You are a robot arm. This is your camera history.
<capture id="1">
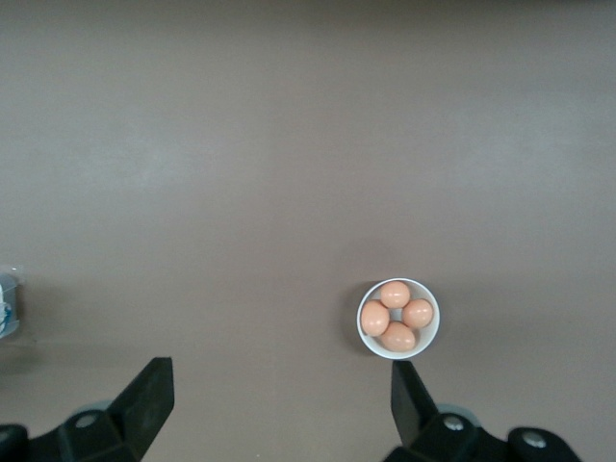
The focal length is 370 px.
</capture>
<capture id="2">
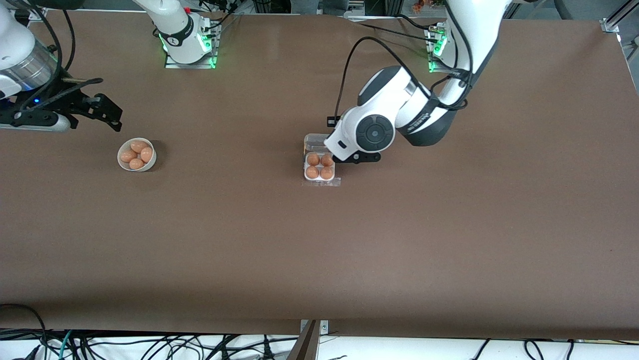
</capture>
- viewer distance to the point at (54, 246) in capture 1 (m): 0.56
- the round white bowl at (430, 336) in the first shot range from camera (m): 0.54
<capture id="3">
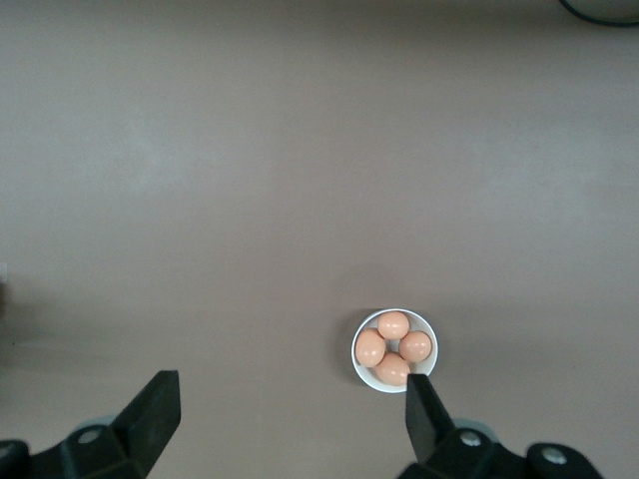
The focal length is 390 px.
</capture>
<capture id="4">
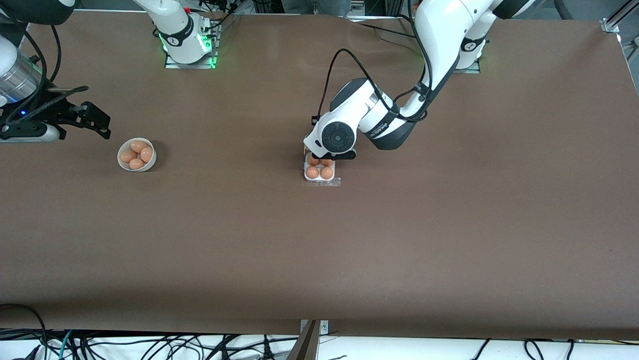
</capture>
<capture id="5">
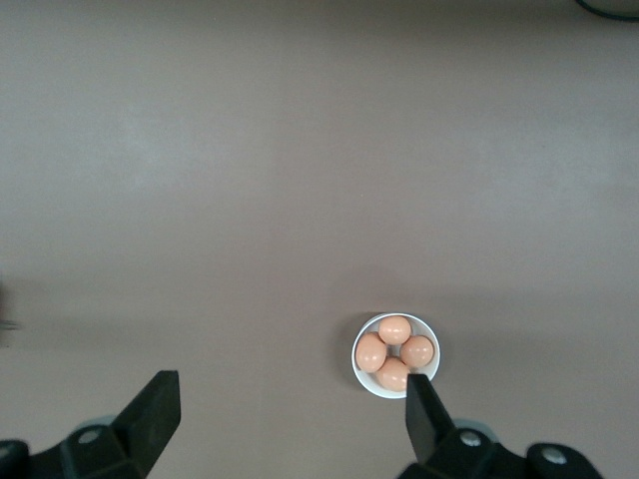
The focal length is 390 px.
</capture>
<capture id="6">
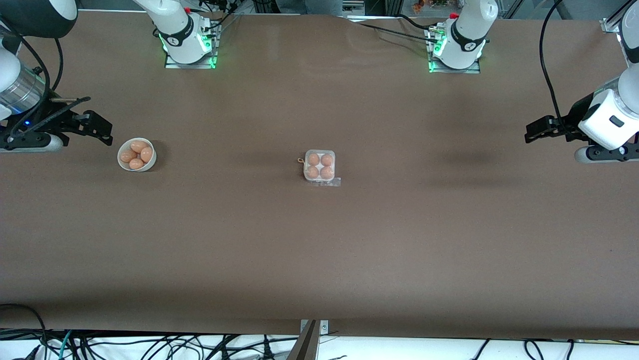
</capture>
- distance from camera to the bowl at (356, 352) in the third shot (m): 0.53
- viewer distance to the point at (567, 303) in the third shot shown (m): 0.58
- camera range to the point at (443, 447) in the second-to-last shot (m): 0.10
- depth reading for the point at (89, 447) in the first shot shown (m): 0.10
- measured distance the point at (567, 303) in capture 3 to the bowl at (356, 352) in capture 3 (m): 0.33
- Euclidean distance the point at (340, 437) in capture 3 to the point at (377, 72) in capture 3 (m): 0.54
